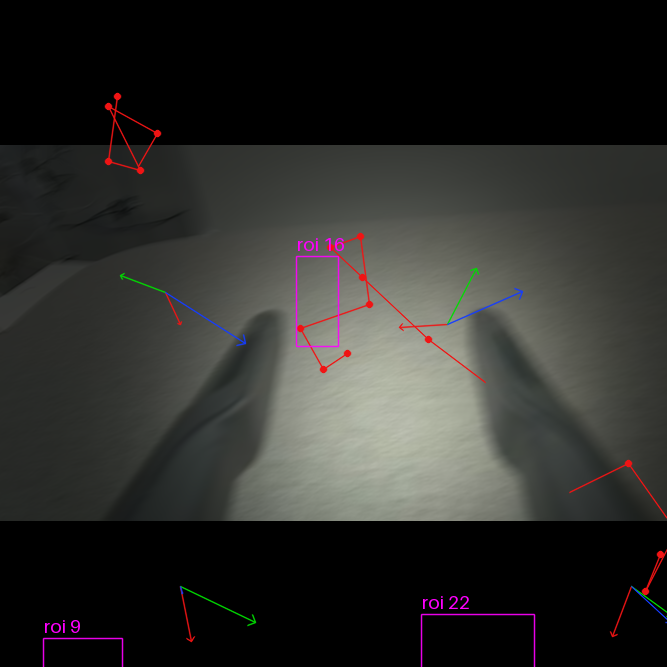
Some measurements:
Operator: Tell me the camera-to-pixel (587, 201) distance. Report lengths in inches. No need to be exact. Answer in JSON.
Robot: {"estimate_in": 25}
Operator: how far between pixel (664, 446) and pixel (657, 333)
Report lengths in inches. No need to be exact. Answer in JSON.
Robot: {"estimate_in": 3}
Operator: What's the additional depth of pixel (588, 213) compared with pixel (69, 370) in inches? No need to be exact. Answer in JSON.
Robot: {"estimate_in": 3}
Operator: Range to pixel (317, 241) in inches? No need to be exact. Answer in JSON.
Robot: {"estimate_in": 17}
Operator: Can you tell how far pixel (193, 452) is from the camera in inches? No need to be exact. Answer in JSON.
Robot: {"estimate_in": 3}
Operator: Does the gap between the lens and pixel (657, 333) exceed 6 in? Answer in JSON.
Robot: {"estimate": true}
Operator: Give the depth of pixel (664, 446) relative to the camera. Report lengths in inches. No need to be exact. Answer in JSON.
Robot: {"estimate_in": 8}
